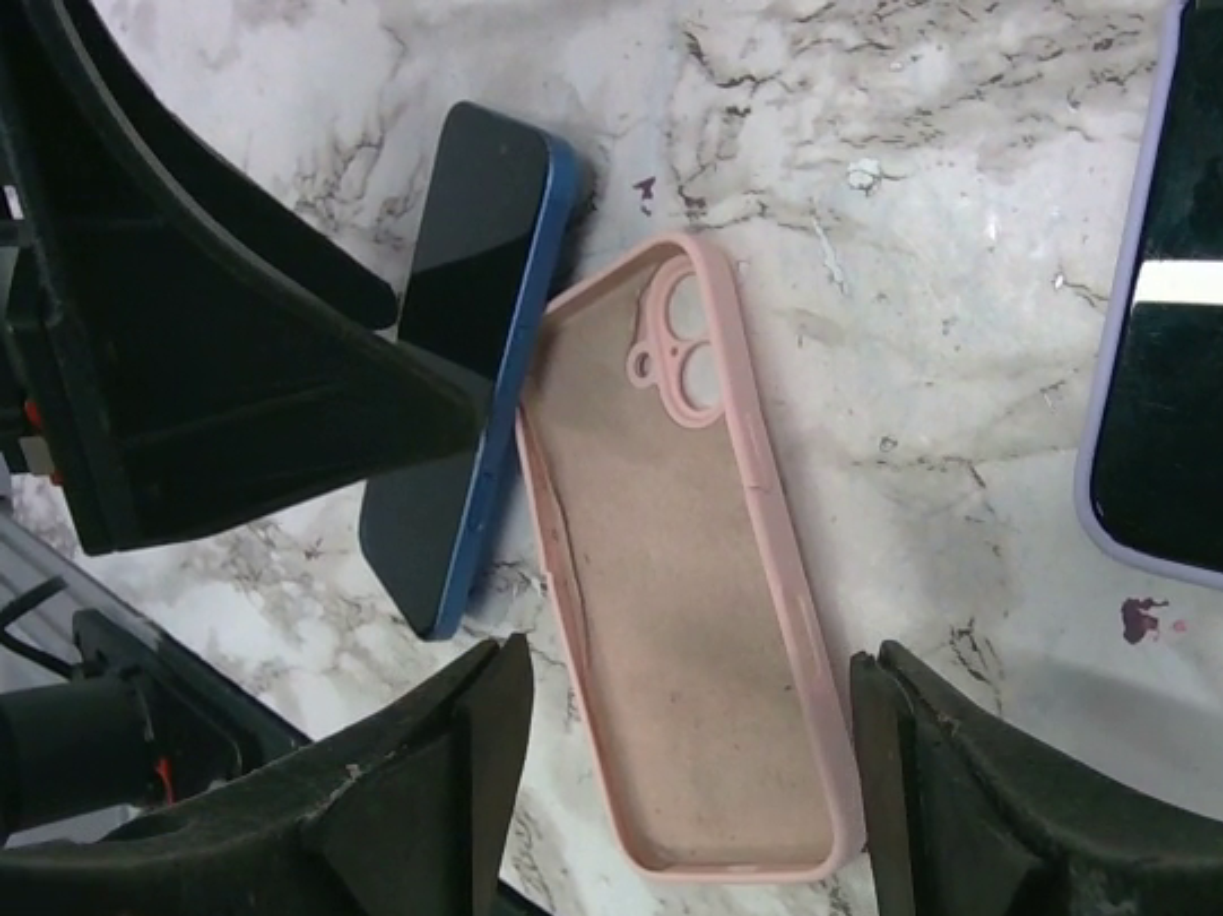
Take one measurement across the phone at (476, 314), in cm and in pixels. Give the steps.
True size ~ 14.5 cm
Opposite edges: (407, 620), (520, 122)
Size in the image = sqrt((520 - 407)**2 + (620 - 122)**2) = 511 px
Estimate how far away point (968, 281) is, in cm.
17.4
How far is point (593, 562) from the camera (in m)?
0.24
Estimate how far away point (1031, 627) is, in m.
0.17
